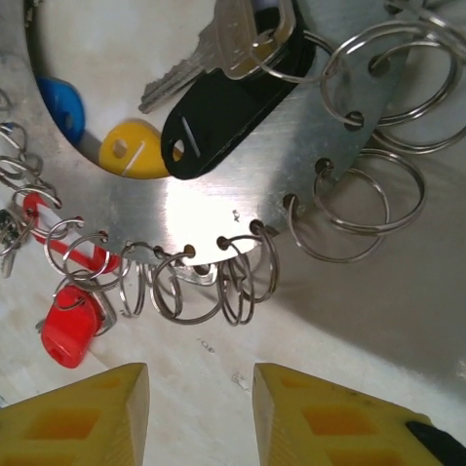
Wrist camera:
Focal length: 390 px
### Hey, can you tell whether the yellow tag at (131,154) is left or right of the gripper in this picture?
left

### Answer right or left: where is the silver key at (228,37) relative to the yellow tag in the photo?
right

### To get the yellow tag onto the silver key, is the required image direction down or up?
up

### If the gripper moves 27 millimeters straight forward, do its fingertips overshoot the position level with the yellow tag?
no

